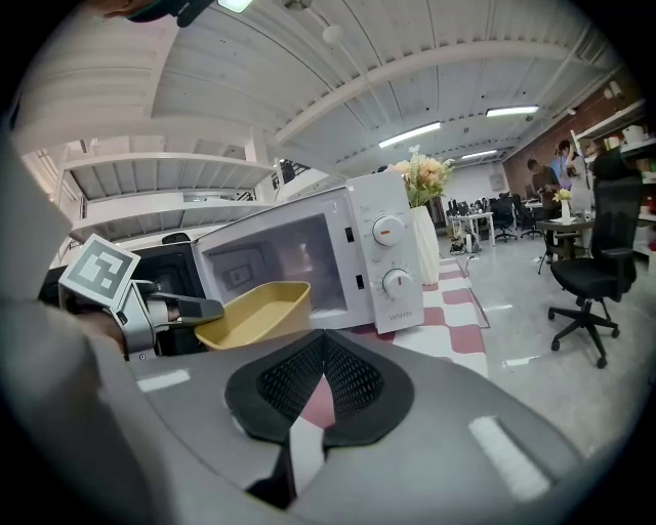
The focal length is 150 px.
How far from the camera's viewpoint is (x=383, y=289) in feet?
0.705

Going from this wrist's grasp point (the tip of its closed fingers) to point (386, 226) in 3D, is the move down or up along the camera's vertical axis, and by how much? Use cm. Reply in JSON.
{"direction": "up", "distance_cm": 9.2}

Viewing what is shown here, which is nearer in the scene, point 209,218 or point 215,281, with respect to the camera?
point 215,281

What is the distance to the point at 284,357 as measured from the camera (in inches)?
2.73

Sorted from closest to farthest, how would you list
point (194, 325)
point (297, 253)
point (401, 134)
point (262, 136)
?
point (194, 325)
point (297, 253)
point (262, 136)
point (401, 134)

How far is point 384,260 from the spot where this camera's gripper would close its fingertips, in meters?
0.142

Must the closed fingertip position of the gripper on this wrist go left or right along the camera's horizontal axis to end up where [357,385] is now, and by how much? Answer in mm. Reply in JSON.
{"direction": "right", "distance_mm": 23}

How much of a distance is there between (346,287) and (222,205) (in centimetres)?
133.3

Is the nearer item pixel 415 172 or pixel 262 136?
pixel 415 172

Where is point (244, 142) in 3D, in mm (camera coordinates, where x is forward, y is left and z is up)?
(1834, 1228, 1717)

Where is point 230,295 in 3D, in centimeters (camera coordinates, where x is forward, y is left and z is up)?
(35.5, 24.9, -10.0)

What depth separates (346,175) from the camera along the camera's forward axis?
4.213m

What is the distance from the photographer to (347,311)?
26.0cm

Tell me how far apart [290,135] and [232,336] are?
2.895m

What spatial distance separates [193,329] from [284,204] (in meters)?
0.223

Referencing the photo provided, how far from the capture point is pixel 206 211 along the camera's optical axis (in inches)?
42.50

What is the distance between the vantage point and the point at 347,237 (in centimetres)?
24.0

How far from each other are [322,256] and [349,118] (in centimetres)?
289.4

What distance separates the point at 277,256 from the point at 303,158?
3161 millimetres

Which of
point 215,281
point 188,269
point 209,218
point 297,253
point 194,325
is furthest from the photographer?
point 209,218

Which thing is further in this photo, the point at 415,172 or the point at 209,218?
the point at 209,218

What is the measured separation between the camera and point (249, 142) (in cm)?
185.0

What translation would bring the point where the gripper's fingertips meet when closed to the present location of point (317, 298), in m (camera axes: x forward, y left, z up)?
(0.256, 0.016, -0.047)

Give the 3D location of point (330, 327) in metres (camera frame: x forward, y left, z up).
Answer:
(0.270, -0.007, -0.130)

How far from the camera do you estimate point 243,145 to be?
1.873 meters

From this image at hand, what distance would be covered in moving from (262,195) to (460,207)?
470.7cm

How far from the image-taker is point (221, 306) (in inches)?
7.47
